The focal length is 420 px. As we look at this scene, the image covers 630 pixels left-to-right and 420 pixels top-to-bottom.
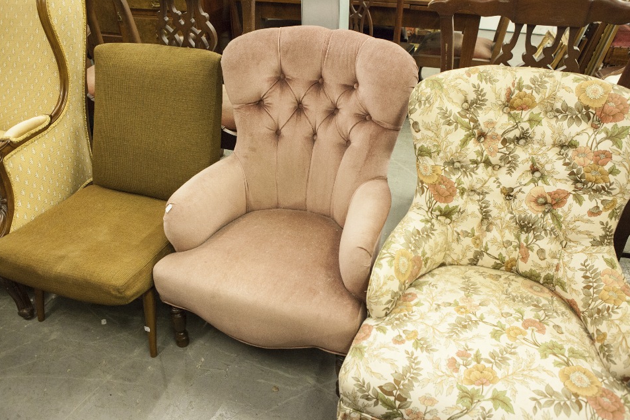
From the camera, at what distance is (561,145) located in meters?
1.13

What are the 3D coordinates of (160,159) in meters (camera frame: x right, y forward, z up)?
(-0.59, 1.59, 0.19)

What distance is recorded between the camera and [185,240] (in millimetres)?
1331

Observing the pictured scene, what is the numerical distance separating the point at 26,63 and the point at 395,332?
1826mm

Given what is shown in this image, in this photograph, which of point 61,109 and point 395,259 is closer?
point 395,259

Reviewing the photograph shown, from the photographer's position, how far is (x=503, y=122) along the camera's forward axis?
3.81ft

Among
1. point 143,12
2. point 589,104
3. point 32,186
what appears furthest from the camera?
point 143,12

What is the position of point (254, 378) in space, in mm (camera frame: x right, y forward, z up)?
(-207, 1438, -579)

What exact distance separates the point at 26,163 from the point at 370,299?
4.48 feet

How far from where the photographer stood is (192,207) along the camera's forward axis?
133 centimetres

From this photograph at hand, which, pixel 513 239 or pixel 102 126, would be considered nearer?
pixel 513 239

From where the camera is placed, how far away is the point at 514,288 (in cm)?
119

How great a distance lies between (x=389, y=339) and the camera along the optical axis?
1.02 meters

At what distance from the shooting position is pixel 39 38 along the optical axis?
1.70 metres

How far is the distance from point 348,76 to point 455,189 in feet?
1.66

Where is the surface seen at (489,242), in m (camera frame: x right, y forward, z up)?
(0.52, 1.25, -0.10)

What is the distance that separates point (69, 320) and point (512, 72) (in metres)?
1.78

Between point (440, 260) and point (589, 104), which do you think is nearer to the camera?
point (589, 104)

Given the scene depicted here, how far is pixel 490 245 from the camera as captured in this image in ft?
4.12

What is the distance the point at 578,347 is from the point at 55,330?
5.69ft

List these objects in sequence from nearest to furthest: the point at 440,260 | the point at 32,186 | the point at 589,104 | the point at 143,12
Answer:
the point at 589,104, the point at 440,260, the point at 32,186, the point at 143,12

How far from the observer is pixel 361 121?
138cm

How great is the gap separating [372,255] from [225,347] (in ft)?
2.40
